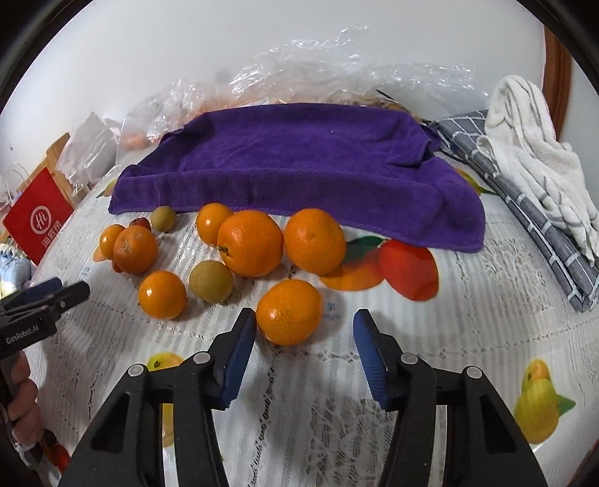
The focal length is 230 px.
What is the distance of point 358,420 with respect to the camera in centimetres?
9.0

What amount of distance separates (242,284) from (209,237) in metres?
0.041

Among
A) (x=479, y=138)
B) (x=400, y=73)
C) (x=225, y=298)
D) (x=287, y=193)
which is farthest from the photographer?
(x=400, y=73)

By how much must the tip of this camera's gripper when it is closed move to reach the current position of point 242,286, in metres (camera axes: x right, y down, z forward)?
(-0.041, -0.016, 0.015)

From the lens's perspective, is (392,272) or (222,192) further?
(222,192)

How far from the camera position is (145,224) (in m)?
0.170

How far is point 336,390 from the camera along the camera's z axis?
0.101 m

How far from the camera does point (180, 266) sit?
15.8 centimetres

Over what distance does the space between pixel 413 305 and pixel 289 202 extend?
0.114 m

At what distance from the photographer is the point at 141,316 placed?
0.131 metres

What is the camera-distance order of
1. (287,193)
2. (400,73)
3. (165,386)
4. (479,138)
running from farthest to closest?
1. (400,73)
2. (479,138)
3. (287,193)
4. (165,386)

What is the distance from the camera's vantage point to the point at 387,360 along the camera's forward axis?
0.072 m

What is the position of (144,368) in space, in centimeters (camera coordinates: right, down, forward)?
(-5.9, 4.2, 6.2)

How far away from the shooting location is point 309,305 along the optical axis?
109 mm

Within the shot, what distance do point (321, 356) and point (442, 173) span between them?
0.161m

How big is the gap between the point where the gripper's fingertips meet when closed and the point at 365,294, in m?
0.039

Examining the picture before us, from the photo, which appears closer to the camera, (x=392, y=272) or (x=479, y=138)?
(x=392, y=272)

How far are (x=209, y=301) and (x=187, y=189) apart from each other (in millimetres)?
111

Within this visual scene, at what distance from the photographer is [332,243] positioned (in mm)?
128

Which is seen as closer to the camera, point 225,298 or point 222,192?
point 225,298

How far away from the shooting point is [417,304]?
0.418 ft

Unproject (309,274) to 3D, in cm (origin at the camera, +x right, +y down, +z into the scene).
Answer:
(0.4, 1.2, 14.7)

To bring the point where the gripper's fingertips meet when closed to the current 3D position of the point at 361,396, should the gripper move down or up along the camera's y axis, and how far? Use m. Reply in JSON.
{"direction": "down", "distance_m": 0.034}

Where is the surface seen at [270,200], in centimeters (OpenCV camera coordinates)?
(-2.6, -4.3, 17.6)

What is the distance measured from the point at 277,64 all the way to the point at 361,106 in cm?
18.4

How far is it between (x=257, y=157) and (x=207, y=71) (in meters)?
0.328

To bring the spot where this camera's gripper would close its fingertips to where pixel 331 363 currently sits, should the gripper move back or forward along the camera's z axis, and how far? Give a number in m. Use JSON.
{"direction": "back", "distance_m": 0.019}
